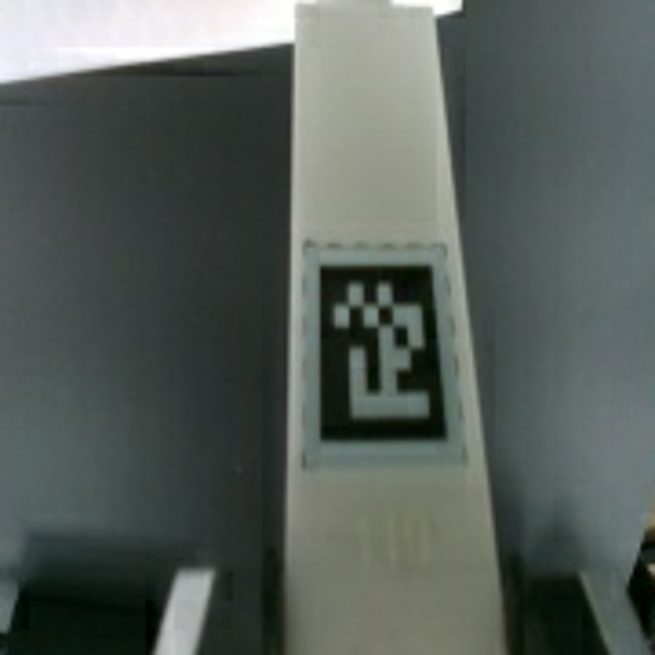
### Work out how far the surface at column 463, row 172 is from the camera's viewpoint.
276 millimetres.

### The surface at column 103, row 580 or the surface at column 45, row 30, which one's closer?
The surface at column 45, row 30.

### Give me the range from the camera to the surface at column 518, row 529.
425 millimetres.

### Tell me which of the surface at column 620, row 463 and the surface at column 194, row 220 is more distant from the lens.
The surface at column 620, row 463.

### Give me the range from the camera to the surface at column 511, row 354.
337 millimetres.

